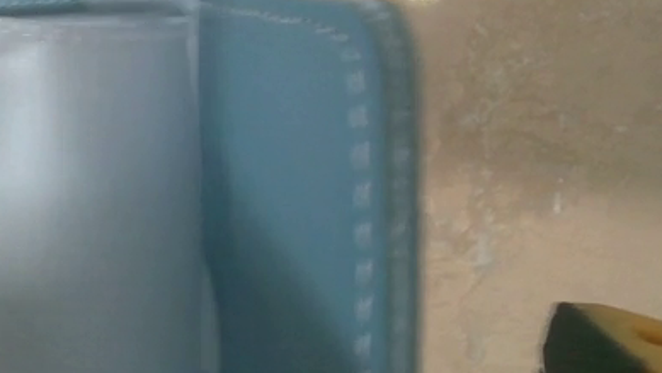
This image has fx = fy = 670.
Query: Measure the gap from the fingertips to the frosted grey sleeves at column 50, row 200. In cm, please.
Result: 3.7 cm
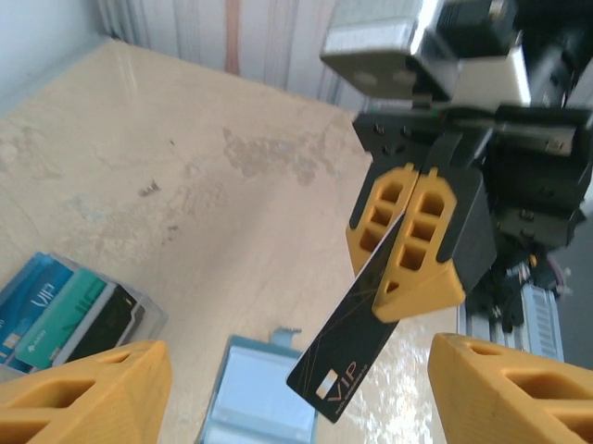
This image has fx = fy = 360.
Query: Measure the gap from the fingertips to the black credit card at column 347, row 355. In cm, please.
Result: 6.9 cm
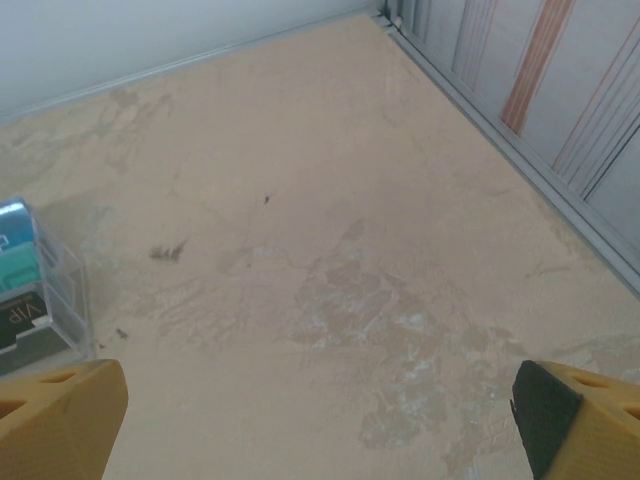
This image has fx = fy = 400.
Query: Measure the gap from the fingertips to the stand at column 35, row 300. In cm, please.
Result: 26.4 cm
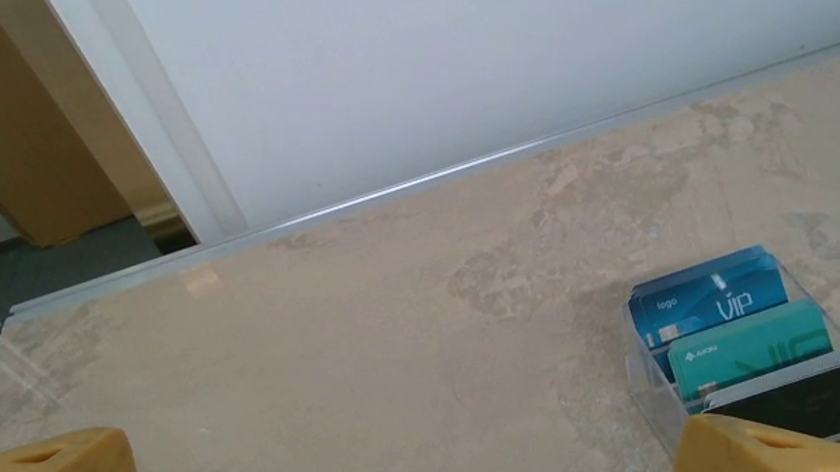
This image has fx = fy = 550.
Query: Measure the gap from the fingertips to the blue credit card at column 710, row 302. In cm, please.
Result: 29.7 cm
